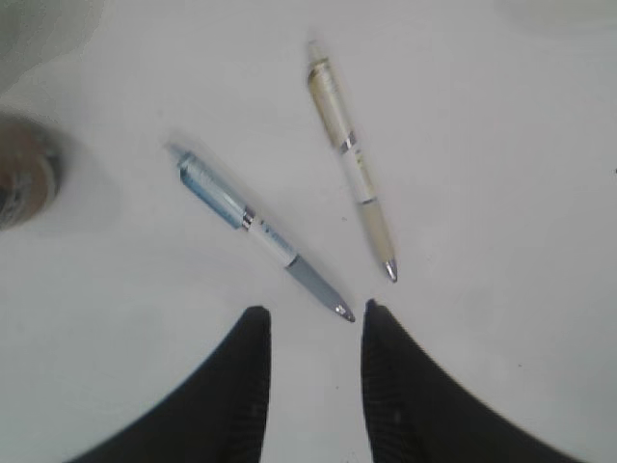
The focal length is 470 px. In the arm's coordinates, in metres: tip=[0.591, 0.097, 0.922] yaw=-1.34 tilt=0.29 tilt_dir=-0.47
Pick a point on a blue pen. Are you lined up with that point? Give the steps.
Blue pen: pixel (260, 232)
Going straight down, the gripper lands at: (263, 231)
Error right in the picture ≈ -0.001 m
Error up in the picture ≈ -0.001 m
Picture right, in the arm's axes = (cos(yaw), sin(yaw)) = (cos(-1.34), sin(-1.34)) = (0.229, -0.973)
Picture up, in the arm's axes = (-sin(yaw), cos(yaw)) = (0.973, 0.229)
Move = error right * picture right + error up * picture up = -0.001 * (0.229, -0.973) + (-0.001) * (0.973, 0.229) = (-0.001, 0.001) m
New position = tip + move = (0.591, 0.097) + (-0.001, 0.001) = (0.590, 0.098) m
Distance to move = sqrt((-0.001)^2 + 0.001^2) = 0.001 m
Lined up (within 0.02 m)? 0.001 < 0.02, so yes
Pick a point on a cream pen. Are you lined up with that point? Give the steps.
Cream pen: pixel (350, 160)
Going straight down, the gripper lands at: (263, 231)
Error right in the picture ≈ 0.050 m
Error up in the picture ≈ 0.041 m
Picture right, in the arm's axes = (cos(yaw), sin(yaw)) = (cos(-1.34), sin(-1.34)) = (0.229, -0.973)
Picture up, in the arm's axes = (-sin(yaw), cos(yaw)) = (0.973, 0.229)
Move = error right * picture right + error up * picture up = 0.050 * (0.229, -0.973) + 0.041 * (0.973, 0.229) = (0.051, -0.039) m
New position = tip + move = (0.591, 0.097) + (0.051, -0.039) = (0.642, 0.058) m
Distance to move = sqrt(0.051^2 + (-0.039)^2) = 0.064 m
Lined up (within 0.02 m)? 0.064 >= 0.02, so no
